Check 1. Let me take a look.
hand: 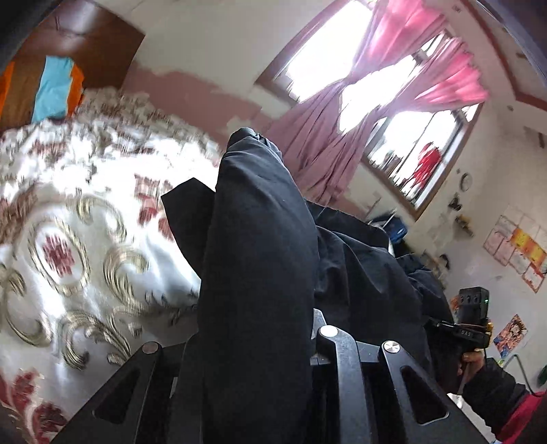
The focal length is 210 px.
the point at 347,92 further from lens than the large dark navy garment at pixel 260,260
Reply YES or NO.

YES

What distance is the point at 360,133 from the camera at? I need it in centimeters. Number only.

122.8

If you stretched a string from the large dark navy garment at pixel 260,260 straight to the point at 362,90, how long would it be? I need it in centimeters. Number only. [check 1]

160.8

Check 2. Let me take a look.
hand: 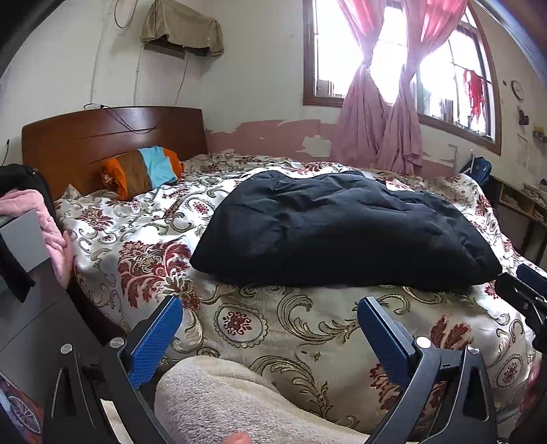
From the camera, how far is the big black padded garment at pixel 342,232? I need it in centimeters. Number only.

26.3

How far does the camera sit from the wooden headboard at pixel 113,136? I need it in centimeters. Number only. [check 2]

82.1

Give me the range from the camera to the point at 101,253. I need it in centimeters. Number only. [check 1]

15.9

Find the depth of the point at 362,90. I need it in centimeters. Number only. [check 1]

111.3

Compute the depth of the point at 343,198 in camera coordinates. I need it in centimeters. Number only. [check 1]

146.5

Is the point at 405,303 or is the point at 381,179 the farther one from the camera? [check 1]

point at 381,179

